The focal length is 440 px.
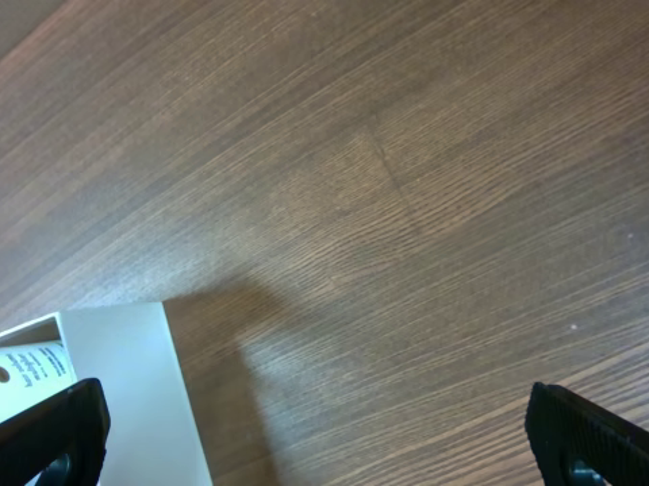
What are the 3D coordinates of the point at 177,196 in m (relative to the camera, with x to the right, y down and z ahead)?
(-0.126, -0.040, 0.379)

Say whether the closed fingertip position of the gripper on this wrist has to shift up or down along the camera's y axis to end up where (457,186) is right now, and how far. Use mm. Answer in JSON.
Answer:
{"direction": "up", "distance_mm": 74}

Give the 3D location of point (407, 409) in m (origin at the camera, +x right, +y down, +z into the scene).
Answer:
(0.059, 0.118, 0.310)

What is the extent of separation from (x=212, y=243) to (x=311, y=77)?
0.16 meters

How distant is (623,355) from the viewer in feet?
0.90

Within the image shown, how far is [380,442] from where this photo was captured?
1.030ft

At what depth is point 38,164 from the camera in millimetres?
430

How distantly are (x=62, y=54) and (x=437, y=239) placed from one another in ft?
1.32

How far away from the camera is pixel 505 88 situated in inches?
12.00

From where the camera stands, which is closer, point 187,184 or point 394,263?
point 394,263

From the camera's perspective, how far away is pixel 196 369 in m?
0.36

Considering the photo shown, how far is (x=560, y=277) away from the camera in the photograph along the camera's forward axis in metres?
0.29

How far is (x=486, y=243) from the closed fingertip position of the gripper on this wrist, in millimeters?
237

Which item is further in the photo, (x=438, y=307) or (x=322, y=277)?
(x=322, y=277)

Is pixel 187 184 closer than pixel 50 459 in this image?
No

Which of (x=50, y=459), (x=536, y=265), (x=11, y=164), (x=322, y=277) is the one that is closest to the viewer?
(x=50, y=459)

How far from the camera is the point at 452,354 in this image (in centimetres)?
30.4

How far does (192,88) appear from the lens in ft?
1.25

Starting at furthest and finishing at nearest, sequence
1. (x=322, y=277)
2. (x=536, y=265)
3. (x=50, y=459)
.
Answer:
1. (x=322, y=277)
2. (x=536, y=265)
3. (x=50, y=459)

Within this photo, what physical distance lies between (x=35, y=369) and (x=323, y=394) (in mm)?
190

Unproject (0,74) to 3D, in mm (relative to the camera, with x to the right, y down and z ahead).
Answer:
(-336, -175, 453)

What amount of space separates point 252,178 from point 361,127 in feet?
0.32

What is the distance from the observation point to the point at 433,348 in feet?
1.01

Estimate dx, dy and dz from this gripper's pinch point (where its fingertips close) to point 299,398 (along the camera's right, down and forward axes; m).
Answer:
(-0.020, 0.084, 0.239)

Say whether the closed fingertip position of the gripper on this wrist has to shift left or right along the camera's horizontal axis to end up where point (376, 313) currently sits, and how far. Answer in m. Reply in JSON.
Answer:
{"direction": "right", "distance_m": 0.037}

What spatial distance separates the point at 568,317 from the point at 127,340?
1.010ft

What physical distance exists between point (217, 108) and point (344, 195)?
0.451ft
